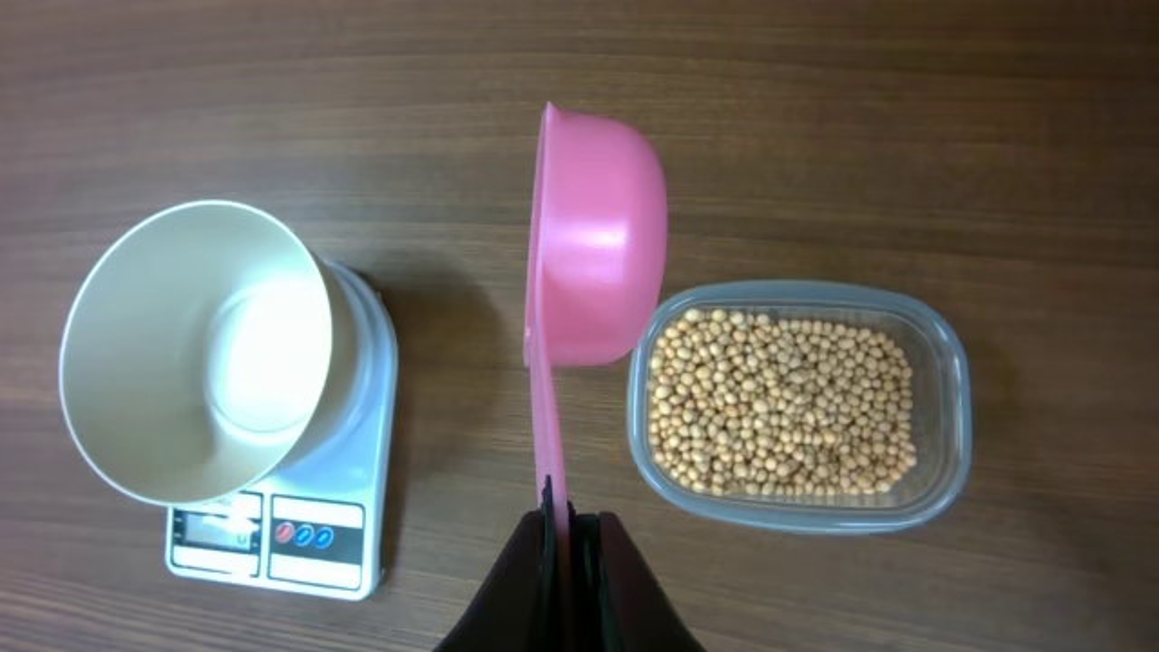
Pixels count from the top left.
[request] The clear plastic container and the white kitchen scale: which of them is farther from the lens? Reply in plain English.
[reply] Of the clear plastic container and the white kitchen scale, the one farther from the camera is the white kitchen scale.
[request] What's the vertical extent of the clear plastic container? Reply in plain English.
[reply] In this pose, the height of the clear plastic container is 3in.
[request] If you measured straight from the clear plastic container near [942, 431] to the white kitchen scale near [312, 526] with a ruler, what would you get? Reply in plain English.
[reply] A straight line from the clear plastic container near [942, 431] to the white kitchen scale near [312, 526] would be 14in long.
